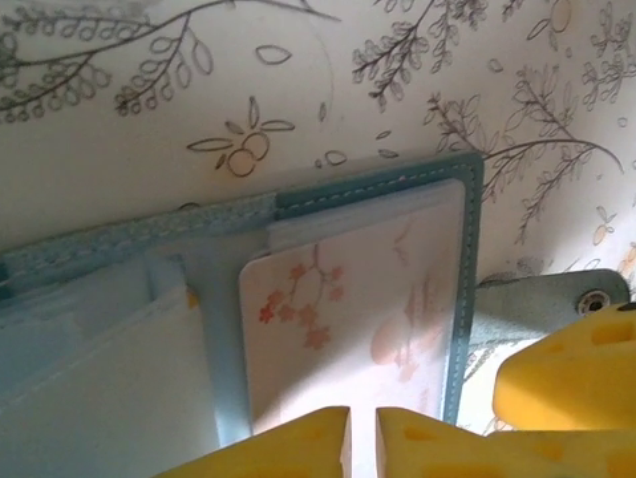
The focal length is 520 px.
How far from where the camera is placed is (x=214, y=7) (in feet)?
0.261

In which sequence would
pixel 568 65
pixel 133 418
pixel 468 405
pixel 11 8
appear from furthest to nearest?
1. pixel 468 405
2. pixel 568 65
3. pixel 133 418
4. pixel 11 8

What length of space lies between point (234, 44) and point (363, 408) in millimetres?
86

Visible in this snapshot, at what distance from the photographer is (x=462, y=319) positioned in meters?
0.142

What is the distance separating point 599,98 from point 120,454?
0.159 metres

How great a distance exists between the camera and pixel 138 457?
0.289 ft

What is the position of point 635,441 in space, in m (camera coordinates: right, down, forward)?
(0.052, 0.033, 0.081)

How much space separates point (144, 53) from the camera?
0.249 ft

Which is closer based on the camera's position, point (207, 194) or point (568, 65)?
point (207, 194)

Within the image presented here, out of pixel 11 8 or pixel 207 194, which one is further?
pixel 207 194

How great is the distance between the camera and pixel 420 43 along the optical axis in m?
0.105

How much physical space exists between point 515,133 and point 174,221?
0.308 feet

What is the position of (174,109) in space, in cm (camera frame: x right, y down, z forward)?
(-2.2, -2.0, 8.1)

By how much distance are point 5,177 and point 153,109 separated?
22 millimetres

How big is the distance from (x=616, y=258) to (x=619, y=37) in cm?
9.1

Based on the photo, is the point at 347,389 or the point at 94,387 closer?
the point at 94,387

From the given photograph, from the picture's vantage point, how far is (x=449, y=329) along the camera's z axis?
0.139 m

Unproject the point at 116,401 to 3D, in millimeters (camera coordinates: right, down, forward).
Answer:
(-32, 26, 83)

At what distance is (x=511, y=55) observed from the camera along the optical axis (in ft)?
0.405

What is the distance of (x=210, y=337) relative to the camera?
0.092 m

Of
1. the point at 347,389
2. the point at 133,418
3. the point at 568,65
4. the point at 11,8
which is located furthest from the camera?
the point at 568,65

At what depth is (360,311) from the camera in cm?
11.3

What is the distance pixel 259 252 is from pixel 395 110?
0.137 feet
